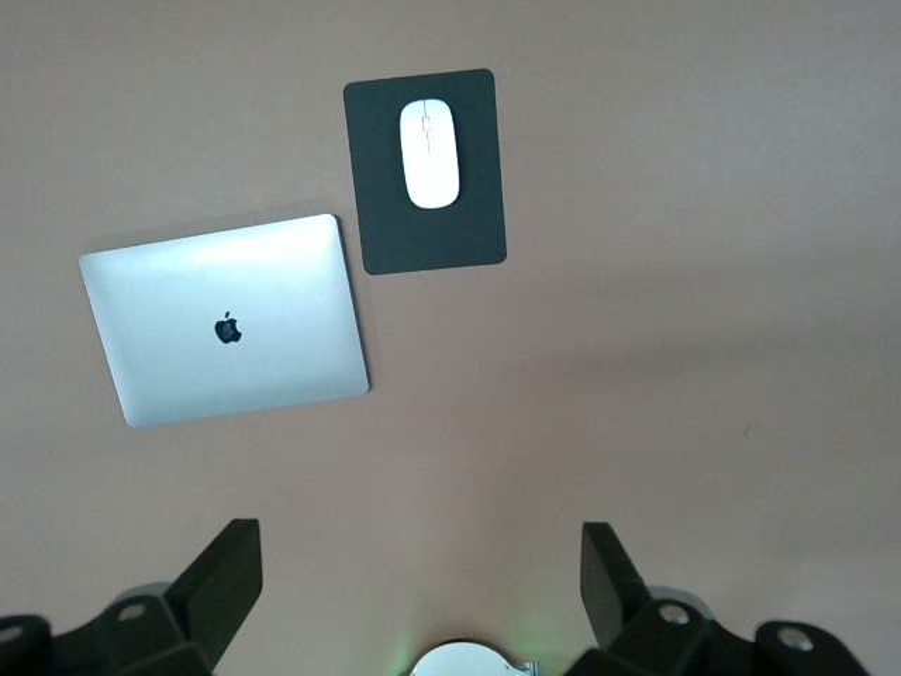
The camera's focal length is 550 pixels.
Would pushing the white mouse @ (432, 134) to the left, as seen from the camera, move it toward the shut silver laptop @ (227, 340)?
yes

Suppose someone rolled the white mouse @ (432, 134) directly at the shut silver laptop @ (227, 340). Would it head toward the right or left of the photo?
left

